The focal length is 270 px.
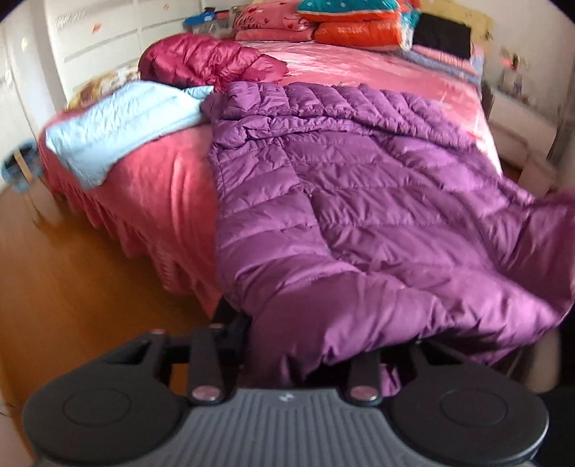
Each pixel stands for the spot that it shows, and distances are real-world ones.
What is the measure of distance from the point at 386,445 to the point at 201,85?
0.561 metres

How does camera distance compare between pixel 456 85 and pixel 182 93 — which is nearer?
pixel 182 93

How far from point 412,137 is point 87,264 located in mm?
1089

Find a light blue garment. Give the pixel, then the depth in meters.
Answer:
(119,122), 0.365 meters

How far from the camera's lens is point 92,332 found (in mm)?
666

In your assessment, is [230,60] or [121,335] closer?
[230,60]

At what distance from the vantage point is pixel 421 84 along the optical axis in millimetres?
771

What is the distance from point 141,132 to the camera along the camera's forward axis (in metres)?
0.383

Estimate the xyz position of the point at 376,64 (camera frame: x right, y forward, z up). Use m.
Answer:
(0.391, 0.917, 0.827)

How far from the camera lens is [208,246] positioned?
34.6cm

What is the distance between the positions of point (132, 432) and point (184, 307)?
754mm

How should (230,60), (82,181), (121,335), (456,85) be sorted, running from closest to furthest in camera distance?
(82,181) < (230,60) < (121,335) < (456,85)

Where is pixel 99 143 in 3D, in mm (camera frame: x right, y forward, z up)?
(-328, 362, 196)

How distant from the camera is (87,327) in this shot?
26.57 inches

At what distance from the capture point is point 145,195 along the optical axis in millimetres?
375

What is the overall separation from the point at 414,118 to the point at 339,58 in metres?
0.808

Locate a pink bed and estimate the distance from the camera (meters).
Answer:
[158,187], 0.363 meters

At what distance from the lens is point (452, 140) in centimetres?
38.3

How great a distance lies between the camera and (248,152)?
0.344 m
